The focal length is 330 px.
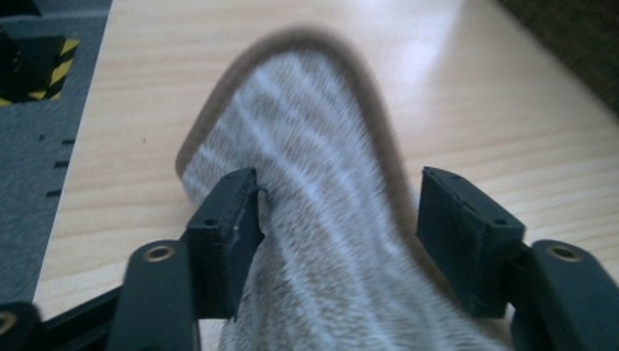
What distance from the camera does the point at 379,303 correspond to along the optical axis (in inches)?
4.36

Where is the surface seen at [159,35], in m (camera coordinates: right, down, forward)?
(-0.112, -0.104, 0.242)

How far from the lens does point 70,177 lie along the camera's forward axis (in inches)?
6.61

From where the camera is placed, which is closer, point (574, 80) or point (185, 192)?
point (185, 192)

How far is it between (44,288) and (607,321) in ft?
0.595

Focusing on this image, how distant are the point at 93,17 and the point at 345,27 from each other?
145.8cm

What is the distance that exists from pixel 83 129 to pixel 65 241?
71 millimetres

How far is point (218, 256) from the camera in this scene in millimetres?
71

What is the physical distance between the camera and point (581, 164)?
0.187m

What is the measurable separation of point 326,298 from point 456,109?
0.497 feet

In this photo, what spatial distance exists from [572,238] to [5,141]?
1284 mm

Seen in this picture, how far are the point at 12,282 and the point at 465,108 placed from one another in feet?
3.169

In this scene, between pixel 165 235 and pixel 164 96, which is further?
pixel 164 96

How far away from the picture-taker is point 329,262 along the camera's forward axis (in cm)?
12.5

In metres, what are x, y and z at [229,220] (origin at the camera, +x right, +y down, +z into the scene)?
(-0.018, 0.010, 0.074)

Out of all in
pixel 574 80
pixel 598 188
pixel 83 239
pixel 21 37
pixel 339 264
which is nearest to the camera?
pixel 339 264

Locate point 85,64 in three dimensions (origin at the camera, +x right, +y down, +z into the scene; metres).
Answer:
(-0.786, -0.391, 1.134)

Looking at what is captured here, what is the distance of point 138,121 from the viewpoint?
19.2 cm

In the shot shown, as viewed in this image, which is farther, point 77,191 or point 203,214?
point 77,191

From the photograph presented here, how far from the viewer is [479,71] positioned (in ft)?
0.757

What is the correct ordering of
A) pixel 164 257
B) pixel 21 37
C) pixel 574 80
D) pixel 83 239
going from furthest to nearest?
pixel 21 37, pixel 574 80, pixel 83 239, pixel 164 257

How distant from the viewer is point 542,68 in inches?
9.28

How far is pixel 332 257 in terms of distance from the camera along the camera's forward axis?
126mm
